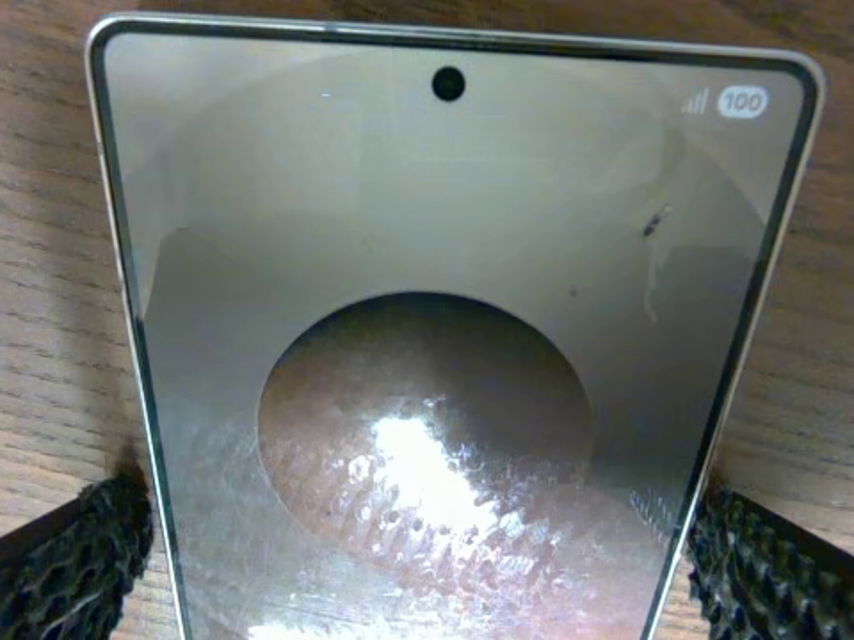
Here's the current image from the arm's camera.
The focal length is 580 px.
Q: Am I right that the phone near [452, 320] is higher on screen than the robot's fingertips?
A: Yes.
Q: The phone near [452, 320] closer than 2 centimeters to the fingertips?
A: No.
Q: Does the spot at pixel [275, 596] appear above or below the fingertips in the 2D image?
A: Below.
